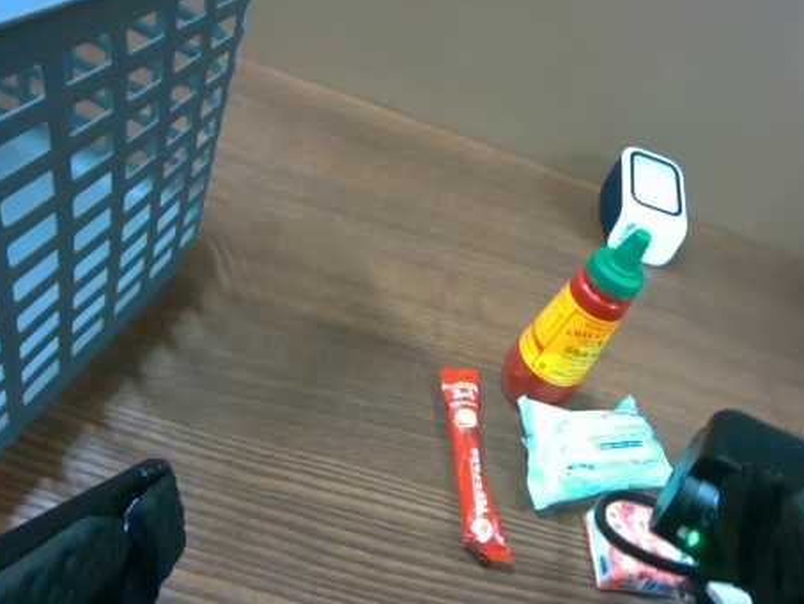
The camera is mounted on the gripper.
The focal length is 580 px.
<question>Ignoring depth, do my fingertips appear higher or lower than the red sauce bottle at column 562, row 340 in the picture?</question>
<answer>lower</answer>
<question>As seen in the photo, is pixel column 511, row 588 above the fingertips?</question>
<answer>no</answer>
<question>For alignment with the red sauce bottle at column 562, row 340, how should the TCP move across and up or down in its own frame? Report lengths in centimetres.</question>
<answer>7.7 cm to the right and 15.4 cm down</answer>
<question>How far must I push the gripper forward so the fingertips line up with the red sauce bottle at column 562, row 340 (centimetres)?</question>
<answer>29.9 cm</answer>
